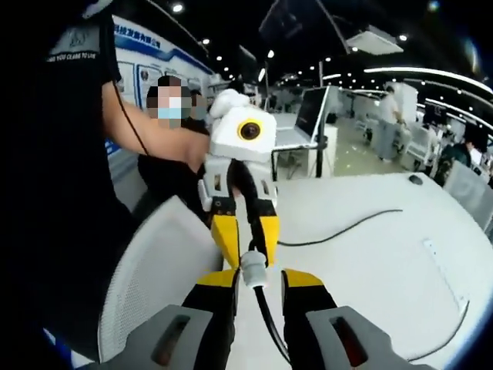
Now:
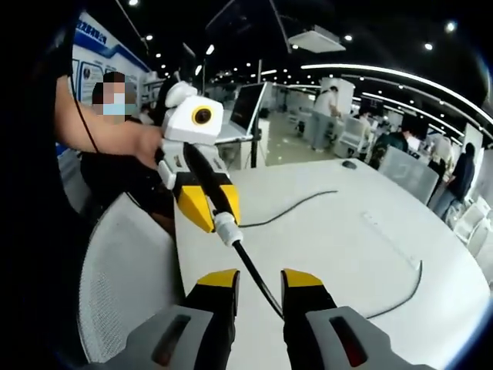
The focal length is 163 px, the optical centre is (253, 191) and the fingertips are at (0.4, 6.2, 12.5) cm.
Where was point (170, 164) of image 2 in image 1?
[208, 185]
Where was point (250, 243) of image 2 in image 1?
[300, 262]
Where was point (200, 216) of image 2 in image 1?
[227, 251]
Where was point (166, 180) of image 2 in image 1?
[202, 202]
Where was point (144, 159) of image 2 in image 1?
[194, 169]
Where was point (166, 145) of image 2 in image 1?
[209, 161]
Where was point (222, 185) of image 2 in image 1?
[262, 216]
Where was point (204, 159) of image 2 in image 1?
[250, 180]
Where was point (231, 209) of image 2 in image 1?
[265, 246]
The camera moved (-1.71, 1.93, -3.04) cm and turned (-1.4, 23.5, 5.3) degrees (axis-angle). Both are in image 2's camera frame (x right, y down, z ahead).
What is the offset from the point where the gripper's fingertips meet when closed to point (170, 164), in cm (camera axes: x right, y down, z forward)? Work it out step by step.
Match in image 1: (208, 185)
Lens distortion: too large to triangulate
Estimated depth ~ 15.7 cm
Right of the camera ~ -8.9 cm
Down from the camera ~ -2.9 cm
Offset = (right, down, depth) - fingertips = (-8.9, -2.9, 15.7) - (0.4, 6.2, 12.5) = (-9.3, -9.1, 3.2) cm
Is that point where the fingertips would close? no
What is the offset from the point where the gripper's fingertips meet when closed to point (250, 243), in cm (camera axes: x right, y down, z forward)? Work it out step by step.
Match in image 1: (300, 262)
Lens distortion: too large to triangulate
Estimated depth ~ 38.4 cm
Right of the camera ~ -0.8 cm
Down from the camera ~ 12.5 cm
Offset = (right, down, depth) - fingertips = (-0.8, 12.5, 38.4) - (0.4, 6.2, 12.5) = (-1.2, 6.3, 25.9) cm
Is that point where the fingertips would close? no
